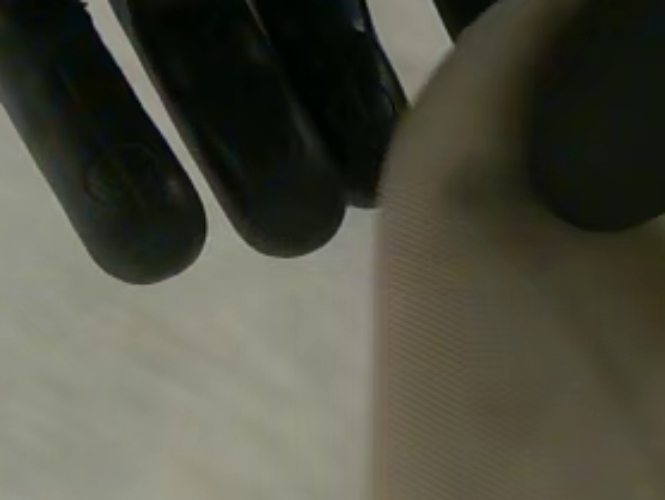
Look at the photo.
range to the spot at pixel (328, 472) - 551 millimeters.
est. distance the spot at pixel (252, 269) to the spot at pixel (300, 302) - 34 millimeters.
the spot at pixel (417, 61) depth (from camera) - 579 millimeters.
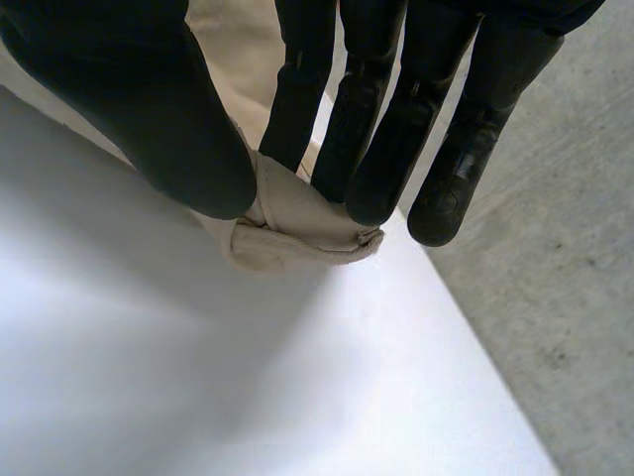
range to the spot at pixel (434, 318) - 487 millimeters.
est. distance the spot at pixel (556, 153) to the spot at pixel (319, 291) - 379 millimeters.
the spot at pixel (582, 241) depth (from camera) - 474 millimeters.
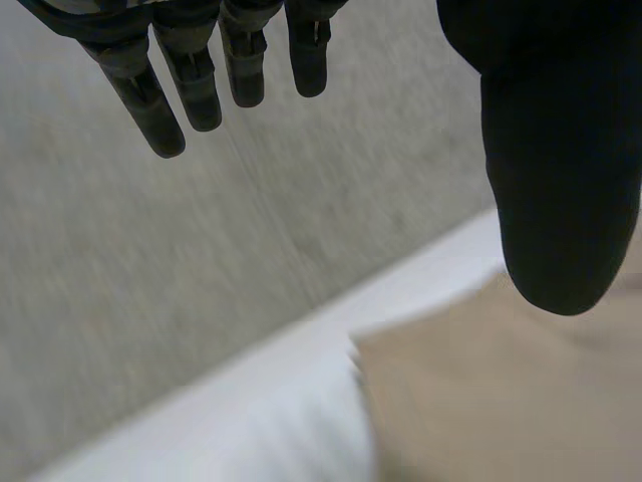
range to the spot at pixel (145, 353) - 579 millimeters.
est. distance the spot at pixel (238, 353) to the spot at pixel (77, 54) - 496 millimeters.
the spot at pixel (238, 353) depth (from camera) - 627 millimeters.
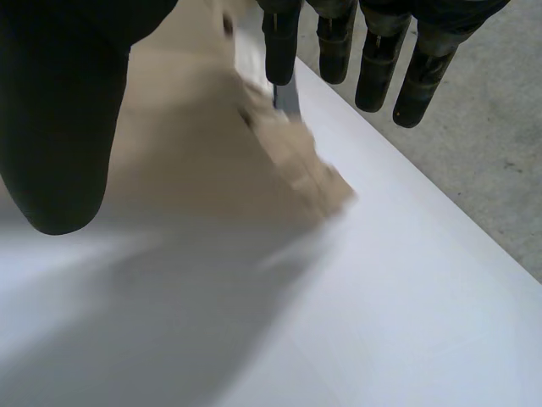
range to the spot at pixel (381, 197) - 490 millimeters.
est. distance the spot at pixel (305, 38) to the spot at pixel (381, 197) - 412 millimeters.
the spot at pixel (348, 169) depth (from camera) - 495 millimeters.
